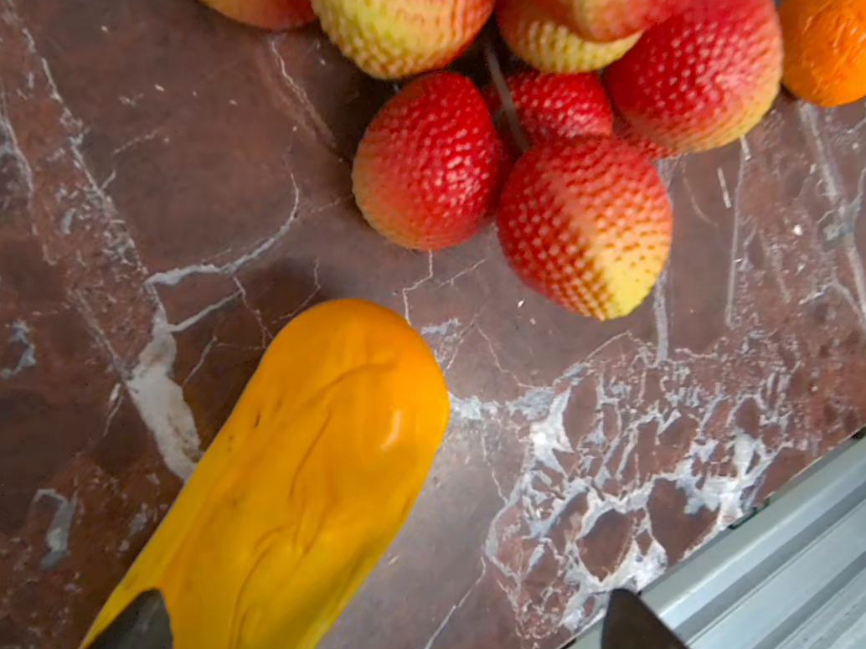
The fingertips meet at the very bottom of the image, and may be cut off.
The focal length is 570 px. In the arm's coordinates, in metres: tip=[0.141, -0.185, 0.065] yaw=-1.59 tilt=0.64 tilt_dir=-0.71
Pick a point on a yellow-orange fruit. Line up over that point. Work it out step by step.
Yellow-orange fruit: at (306, 480)
Spot straight below the gripper: (340, 580)
Offset right in the picture ≈ -0.006 m
Offset up in the picture ≈ 0.019 m
Picture right, in the arm's axes = (cos(yaw), sin(yaw)) = (cos(-1.59), sin(-1.59)) = (-0.019, -1.000)
Picture up, in the arm's axes = (-sin(yaw), cos(yaw)) = (1.000, -0.019)
Move = offset right * picture right + offset up * picture up = -0.006 * (-0.019, -1.000) + 0.019 * (1.000, -0.019) = (0.019, 0.006) m
New position = tip + move = (0.141, -0.185) + (0.019, 0.006) = (0.160, -0.179) m
Length of the move = sqrt(0.019^2 + 0.006^2) = 0.01992 m
Already lined up (within 0.02 m)? 0.01992 < 0.02, so yes
